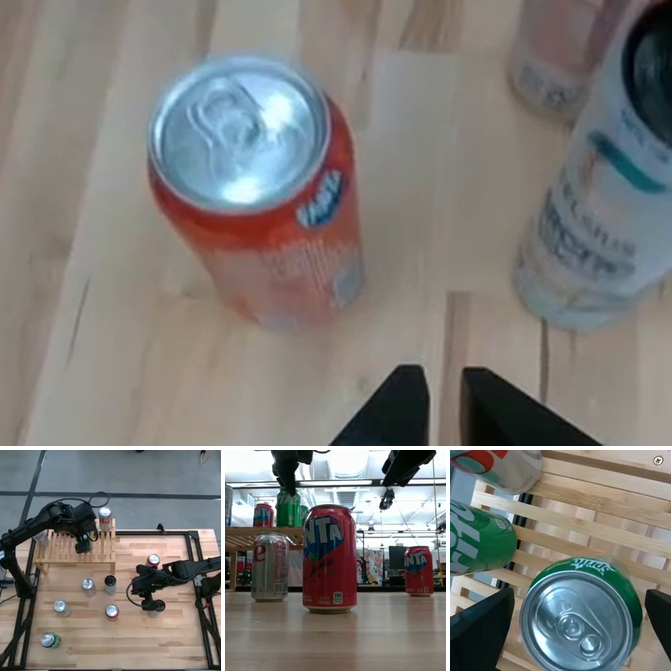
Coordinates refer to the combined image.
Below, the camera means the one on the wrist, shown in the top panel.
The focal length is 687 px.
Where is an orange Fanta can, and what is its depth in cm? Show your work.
Pixel: (254, 189)
Edges: (155, 202), (354, 183)
Size in the image = sqrt((354 - 155)**2 + (202 - 183)**2) = 200 px
Actual size ~ 6.0 cm
Depth = focal length * actual size / size in the image = 687 * 6.0 / 200 = 20.6 cm
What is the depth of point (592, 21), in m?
0.272
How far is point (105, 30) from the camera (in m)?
0.355
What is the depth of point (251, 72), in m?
0.209
